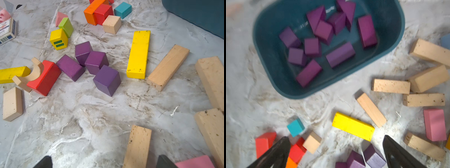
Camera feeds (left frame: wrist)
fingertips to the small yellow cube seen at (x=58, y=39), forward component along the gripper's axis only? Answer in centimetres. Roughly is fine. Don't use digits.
twenty-two centimetres
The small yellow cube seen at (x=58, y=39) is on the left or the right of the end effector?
left
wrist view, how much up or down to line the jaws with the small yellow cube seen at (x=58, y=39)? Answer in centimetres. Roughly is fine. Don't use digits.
six centimetres up
